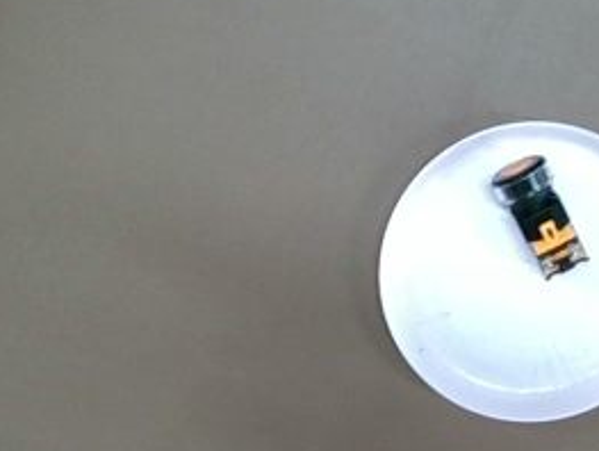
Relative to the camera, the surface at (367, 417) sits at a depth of 22.3 in.
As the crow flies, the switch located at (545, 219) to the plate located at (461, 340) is 3.8 in.
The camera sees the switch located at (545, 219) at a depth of 19.9 in.
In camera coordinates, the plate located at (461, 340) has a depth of 21.5 in.
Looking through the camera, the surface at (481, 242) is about 21.2 in away.
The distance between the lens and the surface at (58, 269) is 23.1 in.
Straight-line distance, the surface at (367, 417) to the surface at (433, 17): 10.0 in.
